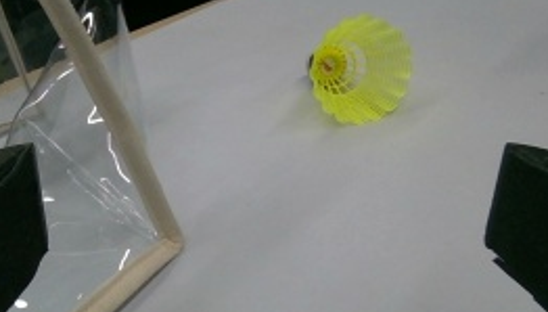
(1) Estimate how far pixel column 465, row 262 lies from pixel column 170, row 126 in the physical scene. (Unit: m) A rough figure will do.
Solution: Best guess: 0.20 meters.
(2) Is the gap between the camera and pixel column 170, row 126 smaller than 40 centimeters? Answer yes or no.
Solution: yes
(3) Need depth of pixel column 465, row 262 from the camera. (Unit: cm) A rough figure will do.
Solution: It's roughly 19 centimeters from the lens.
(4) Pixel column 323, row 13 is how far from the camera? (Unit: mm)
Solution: 496 millimeters or so.
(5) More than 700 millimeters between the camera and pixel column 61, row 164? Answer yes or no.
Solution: no
